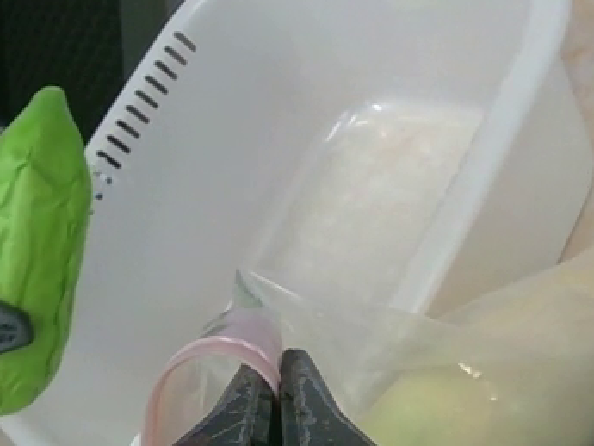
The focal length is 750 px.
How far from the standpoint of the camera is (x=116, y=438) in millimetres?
487

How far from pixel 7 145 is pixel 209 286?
0.327 m

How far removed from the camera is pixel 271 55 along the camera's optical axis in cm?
53.5

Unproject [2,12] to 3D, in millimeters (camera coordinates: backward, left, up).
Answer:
(-788, 308, 219)

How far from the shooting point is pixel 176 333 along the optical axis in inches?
22.87

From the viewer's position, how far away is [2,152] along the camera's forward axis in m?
0.266

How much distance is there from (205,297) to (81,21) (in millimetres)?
264

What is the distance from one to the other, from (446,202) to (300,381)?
18.5cm

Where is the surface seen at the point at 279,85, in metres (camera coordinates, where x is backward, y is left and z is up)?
(-0.550, 0.013, 0.100)

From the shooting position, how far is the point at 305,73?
0.548 metres

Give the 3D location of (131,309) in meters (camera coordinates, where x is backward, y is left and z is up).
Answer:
(-0.585, 0.130, -0.068)

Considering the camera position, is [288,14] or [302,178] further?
[302,178]

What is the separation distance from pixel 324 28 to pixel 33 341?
0.319 metres

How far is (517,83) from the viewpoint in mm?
301

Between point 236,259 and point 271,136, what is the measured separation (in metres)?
0.097

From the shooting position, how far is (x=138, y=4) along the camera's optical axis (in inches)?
22.86

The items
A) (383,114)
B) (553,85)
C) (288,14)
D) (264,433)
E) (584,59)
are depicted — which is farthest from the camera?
(383,114)

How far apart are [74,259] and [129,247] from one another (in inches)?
11.67

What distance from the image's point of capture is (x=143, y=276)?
587 millimetres

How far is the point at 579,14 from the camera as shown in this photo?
502mm

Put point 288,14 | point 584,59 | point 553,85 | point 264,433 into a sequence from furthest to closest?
point 288,14
point 584,59
point 553,85
point 264,433

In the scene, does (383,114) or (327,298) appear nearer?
(327,298)
